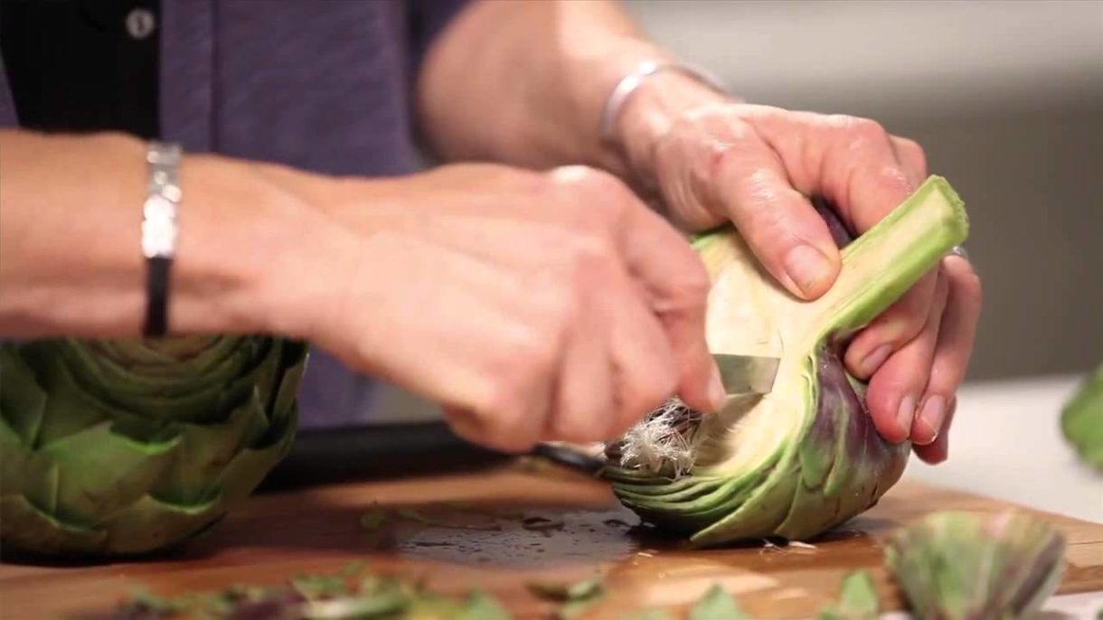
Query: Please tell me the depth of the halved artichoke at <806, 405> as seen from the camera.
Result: 25.6 inches
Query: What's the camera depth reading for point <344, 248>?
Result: 22.7 inches
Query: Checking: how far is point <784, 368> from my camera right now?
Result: 26.2 inches
